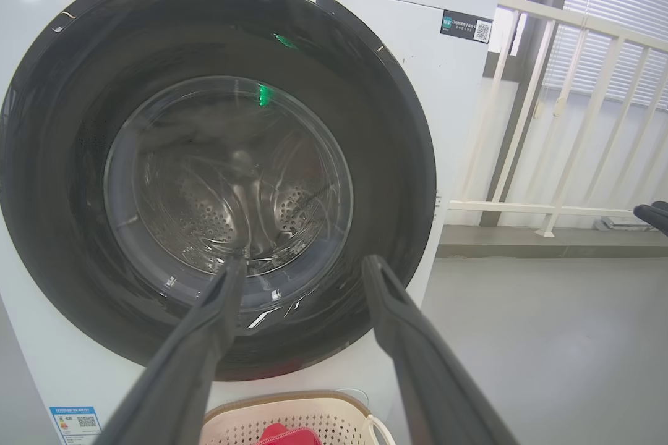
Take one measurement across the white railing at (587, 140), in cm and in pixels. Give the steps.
True span ≈ 85.9 cm
Edges: (569, 214), (616, 24)
Span in the image = √((616 − 569)² + (214 − 24)²) = 196 px
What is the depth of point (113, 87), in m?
0.28
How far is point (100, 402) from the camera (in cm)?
43.6
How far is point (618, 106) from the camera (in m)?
1.27
